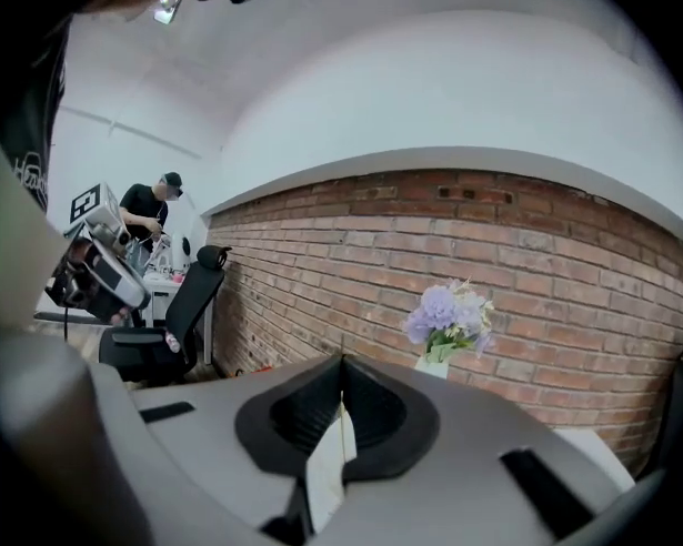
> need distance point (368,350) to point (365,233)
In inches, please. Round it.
approx. 16 inches
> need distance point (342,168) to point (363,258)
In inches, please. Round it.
approx. 13 inches
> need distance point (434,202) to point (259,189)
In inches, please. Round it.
approx. 34 inches
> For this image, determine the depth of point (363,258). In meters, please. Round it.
approx. 0.57 meters
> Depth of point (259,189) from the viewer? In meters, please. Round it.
approx. 0.82 meters
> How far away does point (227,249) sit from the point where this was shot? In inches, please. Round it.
approx. 38 inches
